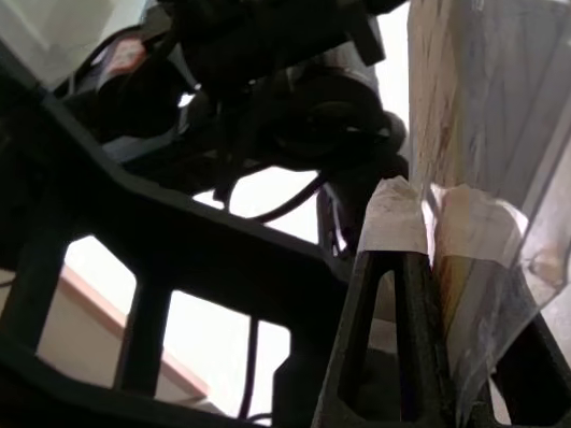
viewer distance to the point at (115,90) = 18.9 in.
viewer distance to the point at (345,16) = 16.9 in.
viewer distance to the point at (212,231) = 9.0 in.
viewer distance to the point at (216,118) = 18.8 in.
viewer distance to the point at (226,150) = 18.9 in.
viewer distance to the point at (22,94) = 7.6 in.
